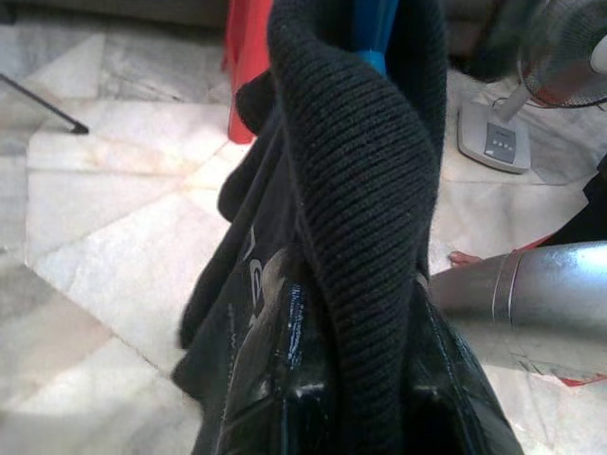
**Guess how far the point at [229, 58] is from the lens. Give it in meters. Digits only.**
1.053

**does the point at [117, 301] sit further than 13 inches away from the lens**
Yes

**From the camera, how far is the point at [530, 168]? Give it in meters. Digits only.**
1.227

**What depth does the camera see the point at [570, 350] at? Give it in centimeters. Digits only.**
26.6

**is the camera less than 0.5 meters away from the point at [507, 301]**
Yes

